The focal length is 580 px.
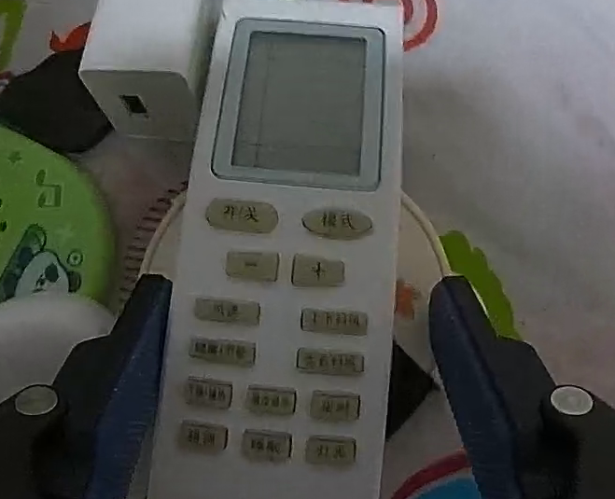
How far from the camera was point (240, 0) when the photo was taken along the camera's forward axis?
12.6 cm

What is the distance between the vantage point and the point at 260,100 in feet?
0.398

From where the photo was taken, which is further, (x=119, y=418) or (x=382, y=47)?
(x=382, y=47)

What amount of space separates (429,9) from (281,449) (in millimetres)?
129

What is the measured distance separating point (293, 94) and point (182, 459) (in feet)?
0.260

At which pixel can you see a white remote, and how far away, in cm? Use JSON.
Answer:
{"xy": [289, 251], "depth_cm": 11.3}

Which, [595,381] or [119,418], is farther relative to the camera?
[595,381]

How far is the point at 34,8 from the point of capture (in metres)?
0.160

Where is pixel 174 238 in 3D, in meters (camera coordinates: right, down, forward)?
(-0.032, -0.002, 0.138)

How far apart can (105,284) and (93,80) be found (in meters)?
0.050

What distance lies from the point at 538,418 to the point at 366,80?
0.080m

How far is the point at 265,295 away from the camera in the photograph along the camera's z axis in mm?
111

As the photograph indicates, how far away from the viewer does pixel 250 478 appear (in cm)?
10.3

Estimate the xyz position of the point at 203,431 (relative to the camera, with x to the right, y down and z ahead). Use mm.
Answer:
(-19, 35, 105)

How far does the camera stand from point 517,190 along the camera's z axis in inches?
5.76

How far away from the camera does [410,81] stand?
153 millimetres

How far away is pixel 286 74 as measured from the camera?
12.3 cm

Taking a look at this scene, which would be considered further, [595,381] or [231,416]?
[595,381]
